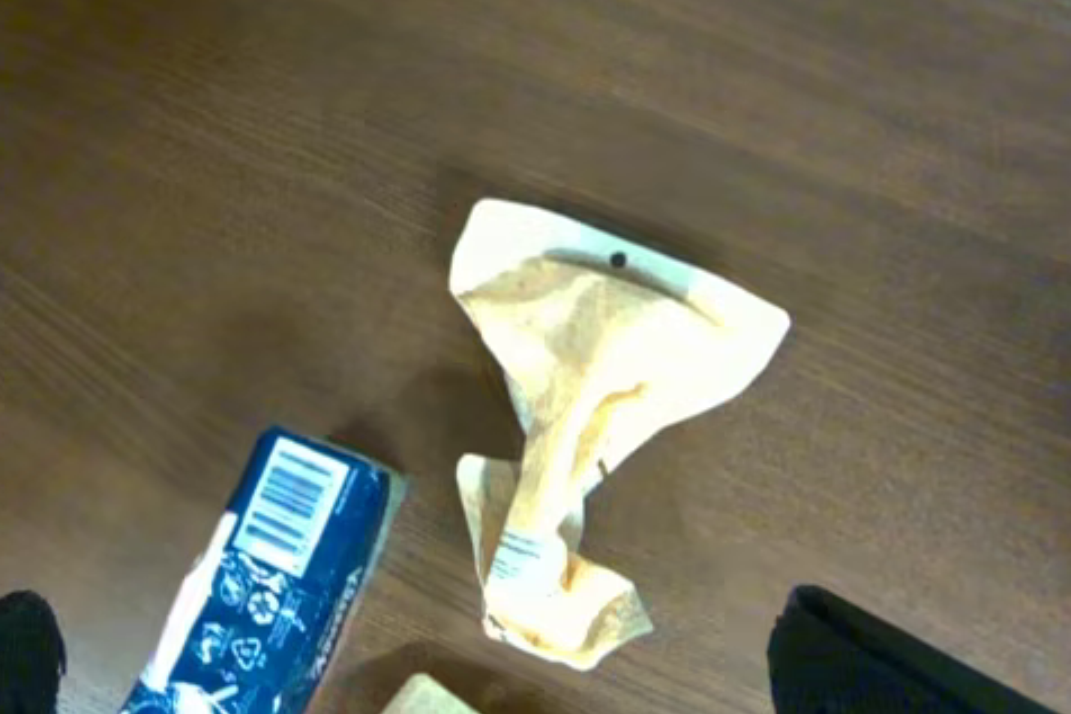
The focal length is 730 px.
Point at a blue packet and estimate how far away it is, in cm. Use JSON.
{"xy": [214, 710], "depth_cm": 26.9}
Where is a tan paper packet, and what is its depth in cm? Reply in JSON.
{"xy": [628, 338], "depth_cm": 30.6}
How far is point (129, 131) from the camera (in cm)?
40.8
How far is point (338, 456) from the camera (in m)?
0.282
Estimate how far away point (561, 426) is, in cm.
28.8
